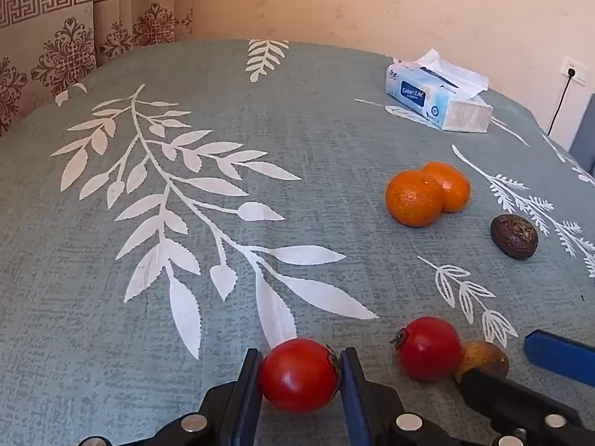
If a divider were set up midway between the brown fruit at (482, 357) and the red tomato at (299, 375), which compartment would the brown fruit at (482, 357) end up in, from the camera's view: right or left?
A. left
B. right
=> B
For someone standing opposite the camera and facing it, is the brown fruit at (482, 357) to their right or left of the red tomato at (299, 375)?
A. right
B. left
=> B
